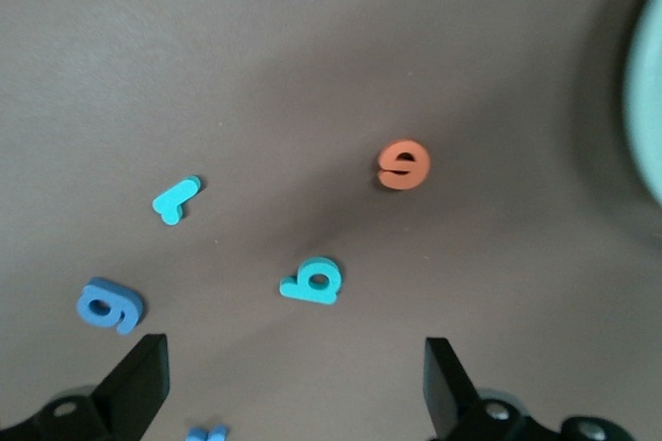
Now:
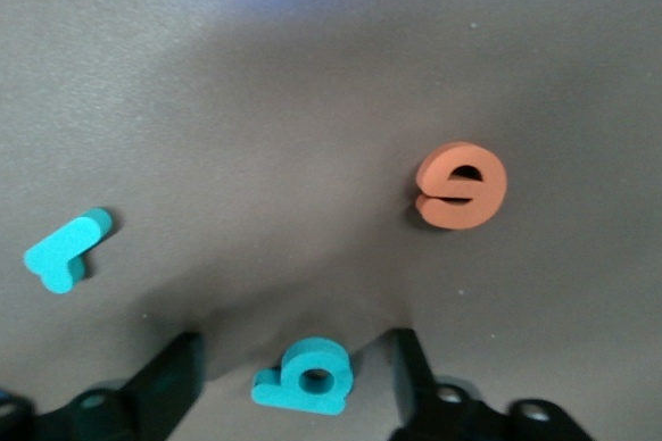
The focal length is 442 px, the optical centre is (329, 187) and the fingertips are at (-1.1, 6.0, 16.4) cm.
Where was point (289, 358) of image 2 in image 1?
[303, 267]
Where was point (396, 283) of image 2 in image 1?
[366, 222]
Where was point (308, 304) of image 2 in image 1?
[314, 234]
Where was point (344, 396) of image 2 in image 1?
[335, 291]
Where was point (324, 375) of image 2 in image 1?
[324, 278]
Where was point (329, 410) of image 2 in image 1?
[326, 301]
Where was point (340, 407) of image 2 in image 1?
[333, 299]
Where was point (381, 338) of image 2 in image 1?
[358, 257]
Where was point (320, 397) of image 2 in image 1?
[321, 292]
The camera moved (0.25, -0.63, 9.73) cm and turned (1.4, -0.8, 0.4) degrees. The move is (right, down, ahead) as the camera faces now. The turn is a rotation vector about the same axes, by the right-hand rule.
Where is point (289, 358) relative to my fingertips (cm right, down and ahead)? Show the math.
Match in image 1: (303, 267)
Lens distortion: small
With the camera's turn undone = (303, 267) rotated by (-1.4, 0.8, -0.4) degrees = (310, 278)
Shift in y = 278 - 358 = -80 px
Pixels from centre = 278 - 187 = 91 px
Depth = (focal length * move down - pixels from centre * move ahead) / shift = (442 * (-0.63) - 91 * 9.73) / (-80) = (-278.46 - 885.43) / (-80) = -1163.89 / (-80) = 14.5 cm
Right of the camera = (x - centre x) * depth / focal length = (289 - 329) * 14.5 / 442 = -1.3 cm
Down from the camera = (y - centre y) * depth / focal length = (358 - 187) * 14.5 / 442 = 5.6 cm
Offset = (right, down, depth) - fingertips = (-1.3, 5.6, 14.5) - (-1.1, 6.0, 16.4) = (-0.2, -0.4, -1.9) cm
Is that point where the fingertips would close? yes
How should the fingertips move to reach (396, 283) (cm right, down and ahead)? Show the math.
Match in image 1: (366, 222)
Lens distortion: small
With the camera's turn undone = (366, 222) rotated by (-1.4, 0.8, -0.4) degrees = (373, 233)
Shift in y = 233 - 283 = -50 px
Pixels from centre = 233 - 187 = 46 px
Depth = (focal length * move down - pixels from centre * move ahead) / shift = (442 * (-0.63) - 46 * 9.73) / (-50) = (-278.46 - 447.58) / (-50) = -726.04 / (-50) = 14.5 cm
Right of the camera = (x - centre x) * depth / focal length = (396 - 329) * 14.5 / 442 = 2.2 cm
Down from the camera = (y - centre y) * depth / focal length = (283 - 187) * 14.5 / 442 = 3.1 cm
Offset = (right, down, depth) - fingertips = (2.2, 3.1, 14.5) - (-1.1, 6.0, 16.4) = (3.3, -2.9, -1.9) cm
Is that point where the fingertips would close? no
